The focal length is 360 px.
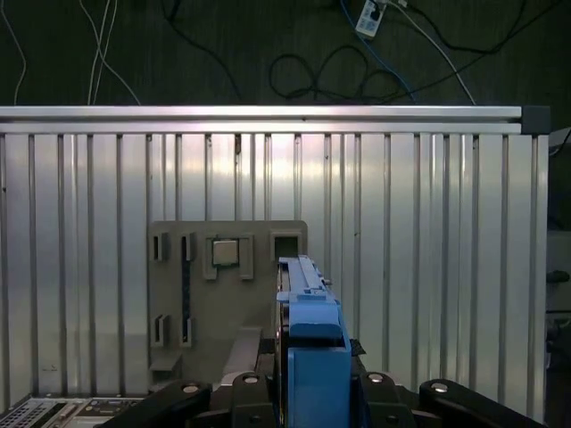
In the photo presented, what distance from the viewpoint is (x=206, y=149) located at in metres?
0.477

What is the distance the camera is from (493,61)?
130.1 centimetres

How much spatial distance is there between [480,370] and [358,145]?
34.8 cm

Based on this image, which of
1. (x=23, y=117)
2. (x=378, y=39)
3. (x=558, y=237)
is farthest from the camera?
(x=378, y=39)

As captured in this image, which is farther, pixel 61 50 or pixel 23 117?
pixel 61 50

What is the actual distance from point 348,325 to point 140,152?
0.363 m

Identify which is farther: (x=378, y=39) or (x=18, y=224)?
(x=378, y=39)

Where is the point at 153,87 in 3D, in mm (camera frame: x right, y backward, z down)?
(-485, -1301, -487)

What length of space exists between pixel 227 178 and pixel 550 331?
4.504 ft

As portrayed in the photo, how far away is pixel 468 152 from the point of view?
47.0 cm

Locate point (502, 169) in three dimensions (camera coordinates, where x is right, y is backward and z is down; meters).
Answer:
(0.295, -0.473, -0.067)

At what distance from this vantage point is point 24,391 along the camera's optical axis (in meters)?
0.476

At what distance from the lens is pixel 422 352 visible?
0.475 metres

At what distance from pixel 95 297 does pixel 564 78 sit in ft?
5.452

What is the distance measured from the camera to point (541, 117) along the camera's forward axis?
0.465 metres

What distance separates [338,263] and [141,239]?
26.7 centimetres

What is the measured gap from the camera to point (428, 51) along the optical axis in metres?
1.297

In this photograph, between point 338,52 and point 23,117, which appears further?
point 338,52

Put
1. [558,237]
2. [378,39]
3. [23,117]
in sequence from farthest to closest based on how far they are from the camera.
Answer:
[378,39]
[558,237]
[23,117]

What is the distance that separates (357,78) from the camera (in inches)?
51.05

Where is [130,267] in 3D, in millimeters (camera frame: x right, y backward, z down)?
(-207, -475, 66)

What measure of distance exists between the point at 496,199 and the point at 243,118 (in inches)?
14.05

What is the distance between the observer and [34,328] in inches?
18.87
